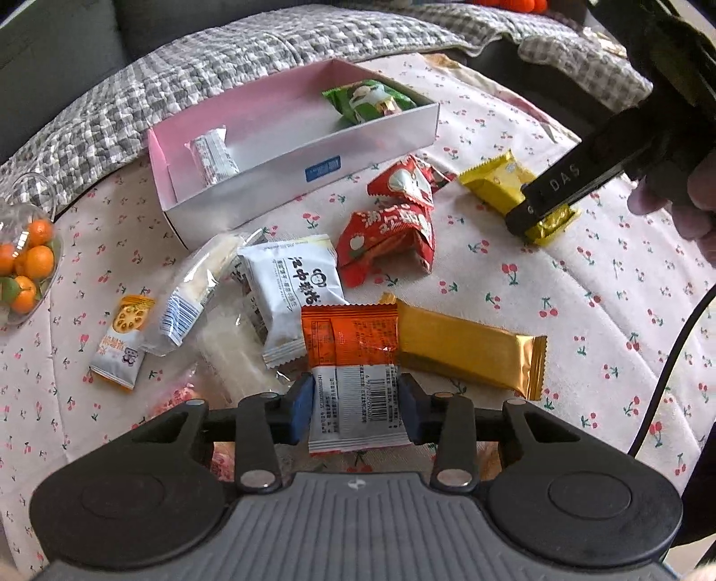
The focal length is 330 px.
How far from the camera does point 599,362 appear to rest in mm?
169

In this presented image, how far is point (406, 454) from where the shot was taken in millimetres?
158

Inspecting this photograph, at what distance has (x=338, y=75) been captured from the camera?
1.139 feet

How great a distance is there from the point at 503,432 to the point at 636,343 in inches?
6.96

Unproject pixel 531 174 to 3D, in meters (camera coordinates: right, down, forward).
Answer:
(0.144, -0.105, 0.229)

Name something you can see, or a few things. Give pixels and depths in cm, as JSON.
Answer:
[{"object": "silver-white packet", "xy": [213, 157], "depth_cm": 25.2}, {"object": "orange-and-white packet", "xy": [354, 358], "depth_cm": 15.1}, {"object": "grey checked quilt", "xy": [215, 58], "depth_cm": 33.5}, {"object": "green packet", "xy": [367, 101], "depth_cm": 26.7}, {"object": "gold bar", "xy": [470, 349], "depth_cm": 17.1}, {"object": "open box", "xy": [287, 179], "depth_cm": 23.7}]

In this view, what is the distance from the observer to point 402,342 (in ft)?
0.583

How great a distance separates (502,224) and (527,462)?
209 mm

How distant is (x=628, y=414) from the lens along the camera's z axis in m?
0.149

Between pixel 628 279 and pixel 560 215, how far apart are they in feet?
0.266

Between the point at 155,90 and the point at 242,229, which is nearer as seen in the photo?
the point at 242,229

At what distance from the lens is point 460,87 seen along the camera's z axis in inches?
14.47

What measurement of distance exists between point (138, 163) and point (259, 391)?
345mm

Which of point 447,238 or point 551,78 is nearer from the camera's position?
point 447,238

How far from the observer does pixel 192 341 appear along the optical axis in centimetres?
20.3

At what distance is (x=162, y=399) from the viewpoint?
0.184 m

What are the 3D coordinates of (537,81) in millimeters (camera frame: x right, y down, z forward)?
(374, -456, 492)

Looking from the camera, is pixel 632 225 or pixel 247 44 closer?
pixel 632 225
